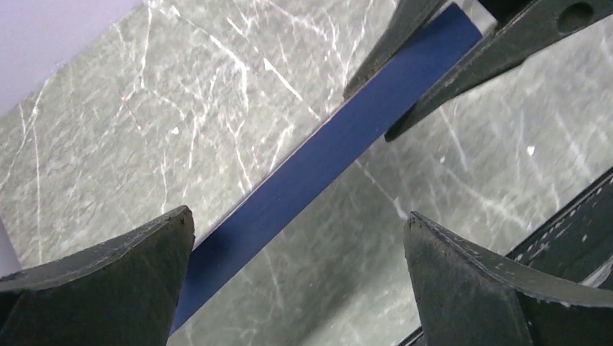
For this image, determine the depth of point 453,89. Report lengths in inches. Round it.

5 in

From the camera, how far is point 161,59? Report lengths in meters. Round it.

0.60 m

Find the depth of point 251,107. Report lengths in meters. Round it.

0.54 m

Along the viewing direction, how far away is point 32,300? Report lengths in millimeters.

63 mm

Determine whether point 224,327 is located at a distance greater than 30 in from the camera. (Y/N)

N

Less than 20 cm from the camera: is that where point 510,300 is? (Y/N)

Y

